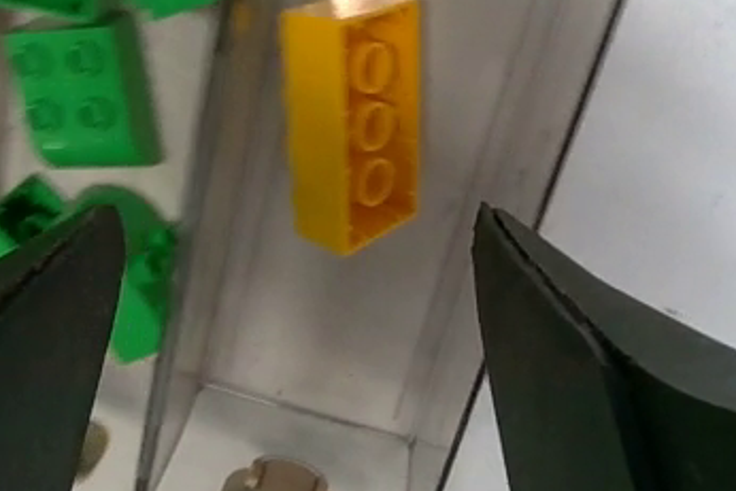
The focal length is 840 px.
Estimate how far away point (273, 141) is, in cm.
25.3
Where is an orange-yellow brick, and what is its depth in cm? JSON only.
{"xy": [347, 45], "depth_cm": 21.1}
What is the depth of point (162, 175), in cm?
26.3
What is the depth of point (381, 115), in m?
0.224
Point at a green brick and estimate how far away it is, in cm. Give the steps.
Position in the image: (79, 75)
Opposite edges: (70, 25), (95, 166)
Size in the image = sqrt((95 - 70)**2 + (166 - 25)**2) = 143 px
Physical size ~ 4.2 cm
Depth = focal length * physical size / size in the image = 840 * 4.2 / 143 = 24.7 cm
